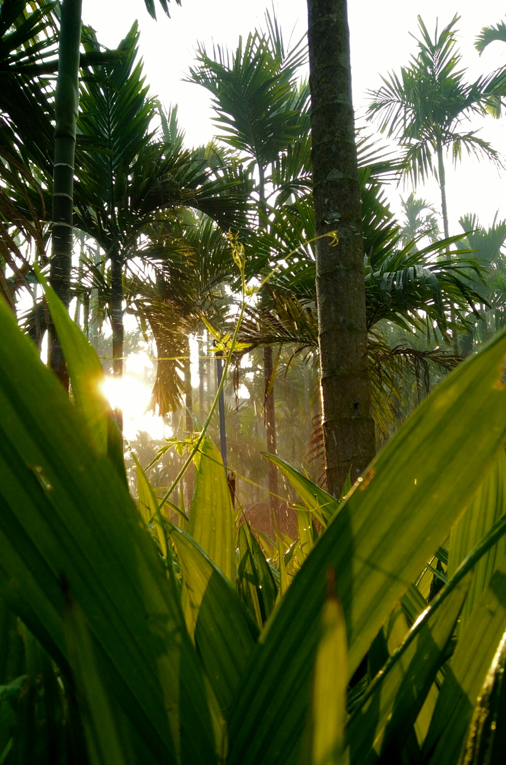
> For this image, determine the depth of the yellow-green leaf seen at (80, 370). I need it in centimeters.
50.8
